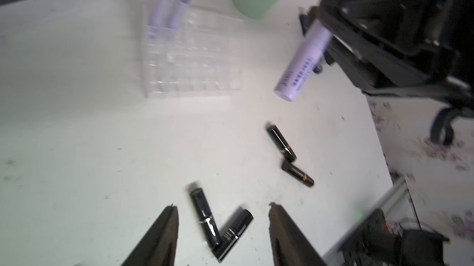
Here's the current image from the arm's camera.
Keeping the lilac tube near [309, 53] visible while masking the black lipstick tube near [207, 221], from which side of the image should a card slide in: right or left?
Left
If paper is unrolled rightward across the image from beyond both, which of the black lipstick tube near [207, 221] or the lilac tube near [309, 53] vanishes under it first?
The black lipstick tube
